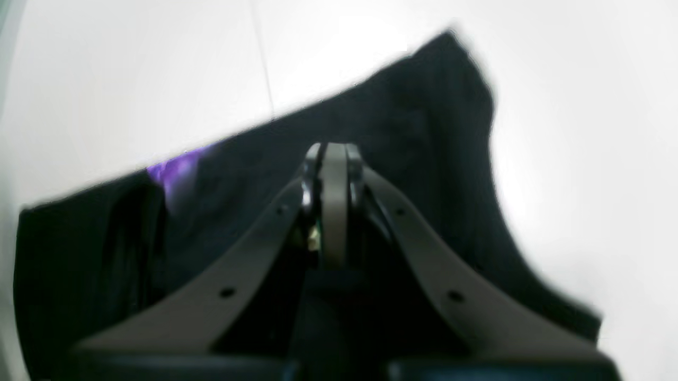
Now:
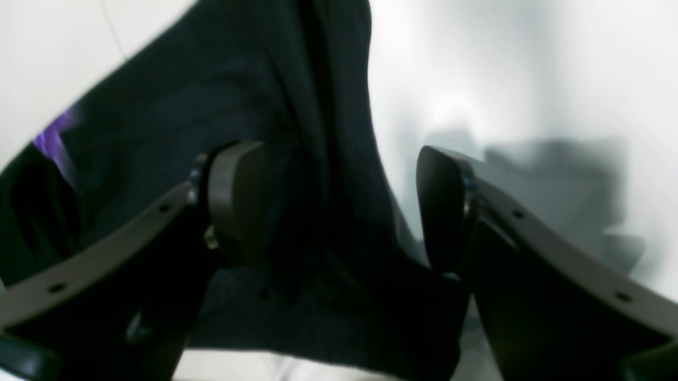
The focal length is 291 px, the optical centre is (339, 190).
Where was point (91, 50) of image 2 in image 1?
[237, 104]
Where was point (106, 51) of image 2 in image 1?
[252, 105]
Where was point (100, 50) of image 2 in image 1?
[247, 104]
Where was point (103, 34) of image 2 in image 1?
[254, 94]
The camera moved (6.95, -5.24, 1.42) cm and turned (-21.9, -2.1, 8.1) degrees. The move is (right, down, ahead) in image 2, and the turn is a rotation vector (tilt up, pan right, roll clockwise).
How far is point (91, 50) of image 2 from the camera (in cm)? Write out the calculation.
In image 1: (237, 104)
Lens distortion: small
Corrected for the turn = (237, 104) rotated by (21.9, 2.1, -8.1) degrees = (207, -18)
Shift in x = 207 - 91 = 116 px
Pixels from centre = 207 - 339 = -132 px
Depth = (focal length * move right - pixels from centre * move ahead) / shift = (291 * 6.95 - (-132) * 1.42) / 116 = (2022.45 - (-187.44)) / 116 = 2209.89 / 116 = 19.1 cm
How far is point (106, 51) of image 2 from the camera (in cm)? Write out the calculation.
In image 1: (252, 105)
Lens distortion: small
Corrected for the turn = (252, 105) rotated by (21.9, 2.1, -8.1) degrees = (225, -19)
Shift in x = 225 - 106 = 119 px
Pixels from centre = 225 - 339 = -114 px
Depth = (focal length * move right - pixels from centre * move ahead) / shift = (291 * 6.95 - (-114) * 1.42) / 119 = (2022.45 - (-161.88)) / 119 = 2184.33 / 119 = 18.4 cm
